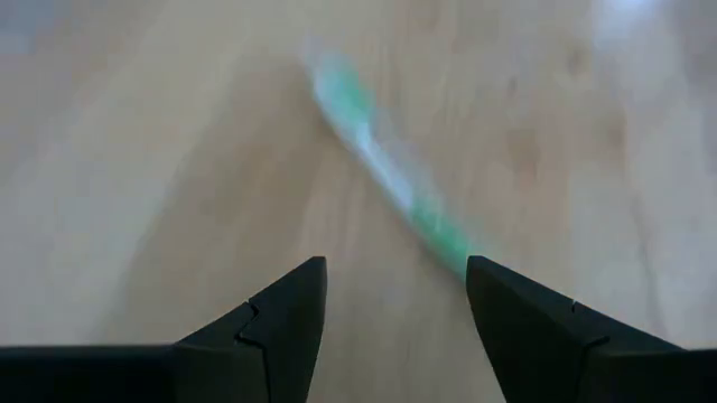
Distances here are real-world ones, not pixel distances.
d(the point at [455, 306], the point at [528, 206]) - 6 centimetres
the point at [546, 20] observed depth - 22 centimetres
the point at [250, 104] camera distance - 15 centimetres
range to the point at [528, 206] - 15 centimetres
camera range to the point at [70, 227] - 12 centimetres
